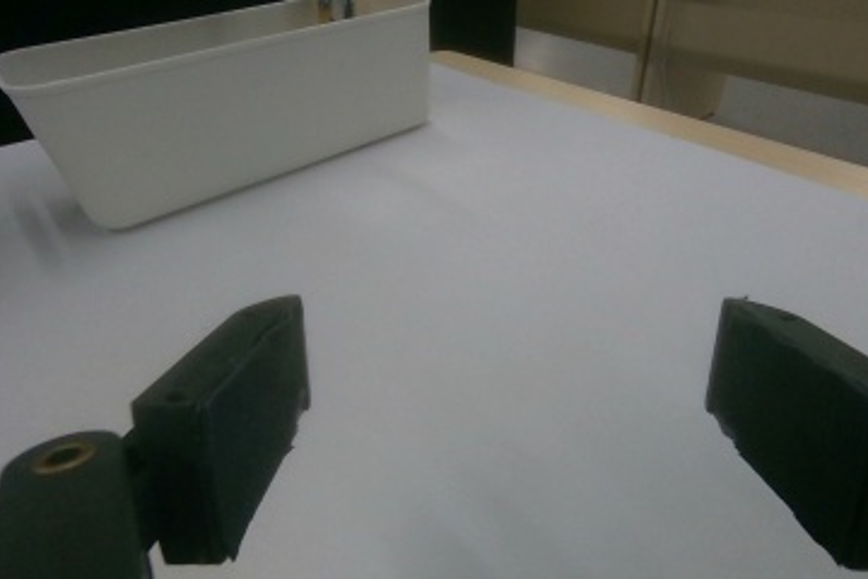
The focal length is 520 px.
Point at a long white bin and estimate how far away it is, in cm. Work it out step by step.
Pixel: (182, 109)
Opposite edges: (41, 143), (428, 74)
Span in pixels = sqrt((428 - 41)^2 + (143 - 74)^2) = 393 px
True span: about 26.1 cm
Distance from the camera = focal length * true span / span in pixels = 520 * 26.1 / 393 = 34.5 cm
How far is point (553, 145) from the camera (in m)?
0.411
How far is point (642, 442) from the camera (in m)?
0.205
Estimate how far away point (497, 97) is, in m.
0.495
